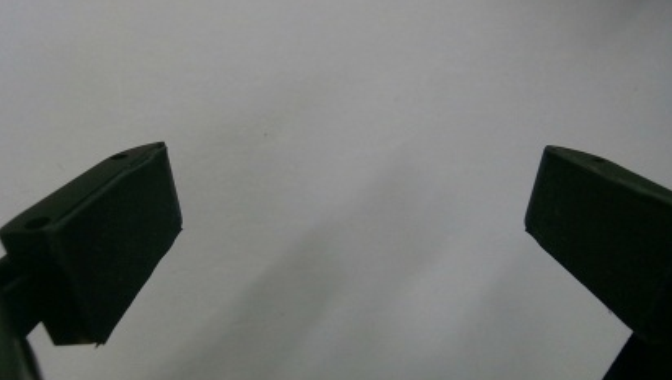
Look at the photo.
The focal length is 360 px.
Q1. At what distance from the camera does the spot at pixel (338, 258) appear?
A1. about 15.2 centimeters

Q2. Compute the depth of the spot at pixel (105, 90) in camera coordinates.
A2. about 18.3 centimeters

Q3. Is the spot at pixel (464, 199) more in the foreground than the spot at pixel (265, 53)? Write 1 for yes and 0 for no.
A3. 1

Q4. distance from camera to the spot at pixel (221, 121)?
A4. about 17.9 centimeters

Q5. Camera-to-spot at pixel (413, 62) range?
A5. about 20.4 centimeters

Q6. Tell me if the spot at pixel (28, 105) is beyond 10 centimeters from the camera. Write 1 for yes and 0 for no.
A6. 1

